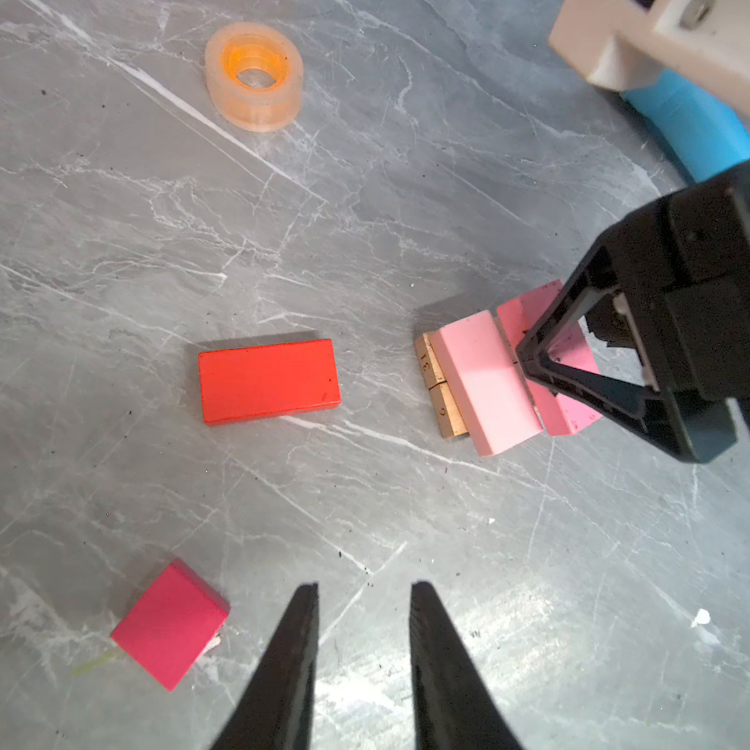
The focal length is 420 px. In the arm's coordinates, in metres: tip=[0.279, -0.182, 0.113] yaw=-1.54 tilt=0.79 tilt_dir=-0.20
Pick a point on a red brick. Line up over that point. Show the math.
Red brick: pixel (267, 382)
Going straight down, the gripper lands at: (310, 559)
Error right in the picture ≈ -0.024 m
Error up in the picture ≈ 0.071 m
Picture right, in the arm's axes = (cos(yaw), sin(yaw)) = (cos(-1.54), sin(-1.54)) = (0.031, -1.000)
Picture up, in the arm's axes = (-sin(yaw), cos(yaw)) = (1.000, 0.031)
Move = error right × picture right + error up × picture up = -0.024 × (0.031, -1.000) + 0.071 × (1.000, 0.031) = (0.070, 0.026) m
New position = tip + move = (0.279, -0.182) + (0.070, 0.026) = (0.349, -0.156) m
Length of the move = √(0.070² + 0.026²) = 0.075 m
Already lined up (within 0.02 m)? 0.075 ≥ 0.02, so no
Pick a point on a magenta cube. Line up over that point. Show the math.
Magenta cube: pixel (170, 624)
Going straight down, the gripper lands at: (310, 559)
Error right in the picture ≈ -0.055 m
Error up in the picture ≈ -0.018 m
Picture right, in the arm's axes = (cos(yaw), sin(yaw)) = (cos(-1.54), sin(-1.54)) = (0.031, -1.000)
Picture up, in the arm's axes = (-sin(yaw), cos(yaw)) = (1.000, 0.031)
Move = error right × picture right + error up × picture up = -0.055 × (0.031, -1.000) + (-0.018) × (1.000, 0.031) = (-0.020, 0.054) m
New position = tip + move = (0.279, -0.182) + (-0.020, 0.054) = (0.259, -0.128) m
Length of the move = √((-0.020)² + 0.054²) = 0.058 m
Already lined up (within 0.02 m)? 0.058 ≥ 0.02, so no
